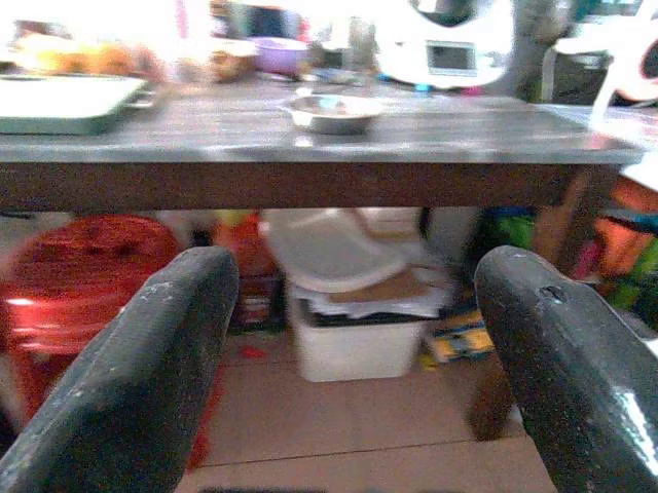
- What's the camera's distance to the surface at [538, 97]? Use centimeters.
- about 100.2 centimetres
- What distance is the surface at [250, 40] from the camera at? Use centimeters.
- about 93.0 centimetres
- the camera and the surface at [300, 238] less than 160 centimetres apart? Reply YES or NO.
- YES
